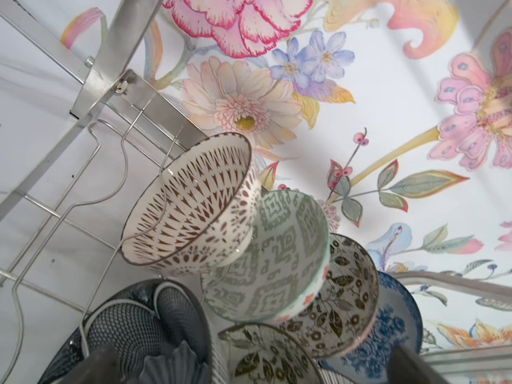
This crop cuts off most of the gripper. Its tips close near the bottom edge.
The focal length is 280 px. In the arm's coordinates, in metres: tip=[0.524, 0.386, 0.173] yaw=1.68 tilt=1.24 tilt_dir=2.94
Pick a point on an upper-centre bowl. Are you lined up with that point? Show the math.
Upper-centre bowl: at (190, 211)
Going straight down, the gripper lands at: (212, 367)
Error right in the picture ≈ 0.028 m, after correcting for the viewing angle (in raw pixels, the point is left of the landing spot)
Error up in the picture ≈ 0.127 m
Picture right, in the arm's axes = (cos(yaw), sin(yaw)) = (cos(1.68), sin(1.68)) = (-0.109, 0.994)
Picture up, in the arm's axes = (-sin(yaw), cos(yaw)) = (-0.994, -0.109)
Move = error right * picture right + error up * picture up = 0.028 * (-0.109, 0.994) + 0.127 * (-0.994, -0.109) = (-0.129, 0.014) m
Target = tip + move = (0.524, 0.386) + (-0.129, 0.014) = (0.395, 0.400) m
Distance to move = sqrt((-0.129)^2 + 0.014^2) = 0.130 m
Lined up (within 0.02 m)? 0.130 >= 0.02, so no
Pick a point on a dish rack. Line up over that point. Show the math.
Dish rack: at (134, 25)
Going straight down, the gripper lands at: (212, 367)
Error right in the picture ≈ -0.071 m
Error up in the picture ≈ 0.184 m
Picture right, in the arm's axes = (cos(yaw), sin(yaw)) = (cos(1.68), sin(1.68)) = (-0.109, 0.994)
Picture up, in the arm's axes = (-sin(yaw), cos(yaw)) = (-0.994, -0.109)
Move = error right * picture right + error up * picture up = -0.071 * (-0.109, 0.994) + 0.184 * (-0.994, -0.109) = (-0.175, -0.091) m
Target = tip + move = (0.524, 0.386) + (-0.175, -0.091) = (0.349, 0.295) m
Distance to move = sqrt((-0.175)^2 + (-0.091)^2) = 0.197 m
Lined up before the move (within 0.02 m)? 0.197 >= 0.02, so no
